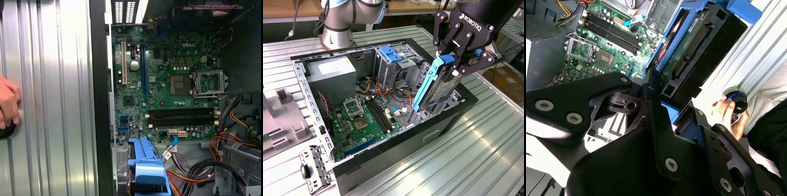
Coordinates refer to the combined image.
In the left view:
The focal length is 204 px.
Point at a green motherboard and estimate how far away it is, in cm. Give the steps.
Location: (173, 86)
Edge pixels: (165, 36), (165, 139)
Size in the image = 139 - 36 = 103 px
Physical size ≈ 21.7 cm
Depth = focal length · physical size / size in the image = 204 · 21.7 / 103 = 43.0 cm
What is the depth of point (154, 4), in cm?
33.9
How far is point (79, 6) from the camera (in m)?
0.430
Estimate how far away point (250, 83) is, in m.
0.344
